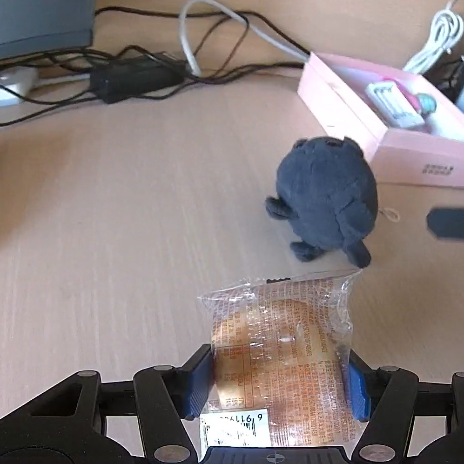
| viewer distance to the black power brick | 31.4 centimetres |
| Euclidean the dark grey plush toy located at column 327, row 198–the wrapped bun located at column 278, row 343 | 10.9 centimetres |
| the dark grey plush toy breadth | 6.8 centimetres |
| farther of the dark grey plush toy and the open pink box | the open pink box |
